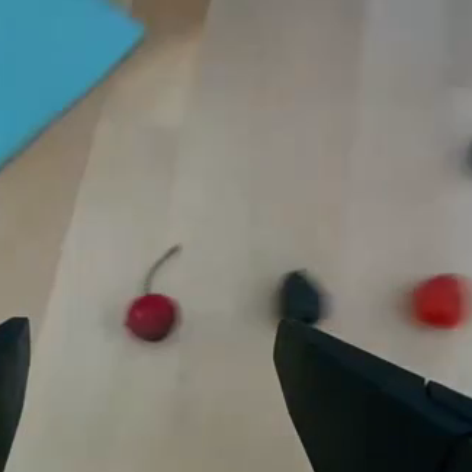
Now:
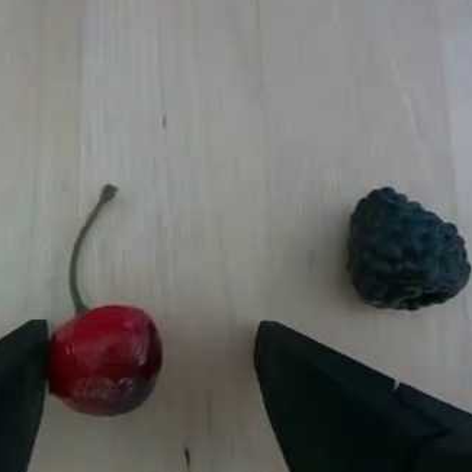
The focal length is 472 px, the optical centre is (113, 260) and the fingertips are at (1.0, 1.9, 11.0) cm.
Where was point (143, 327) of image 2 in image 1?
[174, 306]
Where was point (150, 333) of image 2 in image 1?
[176, 309]
